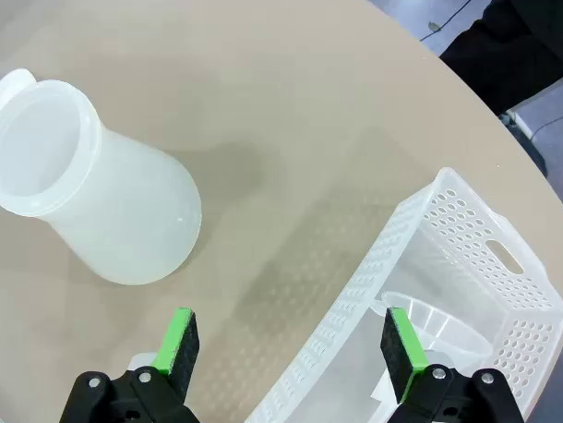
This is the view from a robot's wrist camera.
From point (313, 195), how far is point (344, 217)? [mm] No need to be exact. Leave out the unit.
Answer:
33
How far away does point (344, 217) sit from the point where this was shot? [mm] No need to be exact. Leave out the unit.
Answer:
280
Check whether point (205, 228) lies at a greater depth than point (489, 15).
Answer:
no
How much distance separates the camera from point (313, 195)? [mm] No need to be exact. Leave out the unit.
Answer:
278
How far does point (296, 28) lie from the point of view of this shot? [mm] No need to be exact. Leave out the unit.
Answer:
301
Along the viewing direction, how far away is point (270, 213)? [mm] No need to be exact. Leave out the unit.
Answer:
269
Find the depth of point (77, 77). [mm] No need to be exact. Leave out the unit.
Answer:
256
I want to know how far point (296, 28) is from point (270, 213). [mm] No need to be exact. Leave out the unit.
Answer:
189
